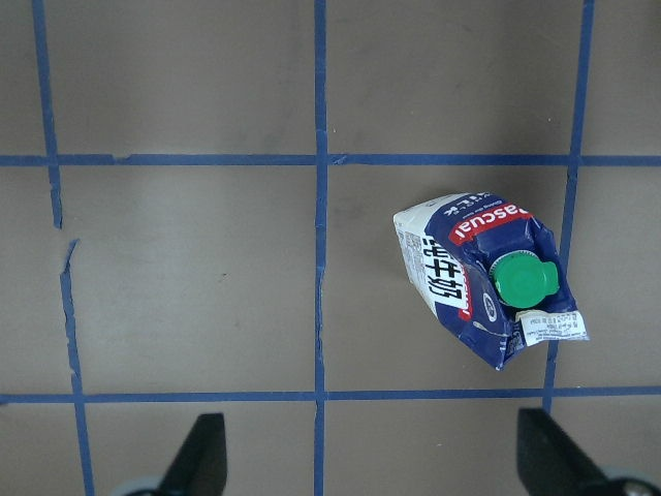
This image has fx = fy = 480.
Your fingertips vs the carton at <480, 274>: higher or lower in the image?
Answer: Lower.
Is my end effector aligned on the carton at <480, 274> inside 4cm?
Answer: nope
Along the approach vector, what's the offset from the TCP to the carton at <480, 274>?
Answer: Approximately 122mm.
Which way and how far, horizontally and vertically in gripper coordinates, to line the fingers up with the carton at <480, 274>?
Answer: Right: 74mm; up: 29mm.
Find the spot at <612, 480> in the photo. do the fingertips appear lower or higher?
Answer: Higher.
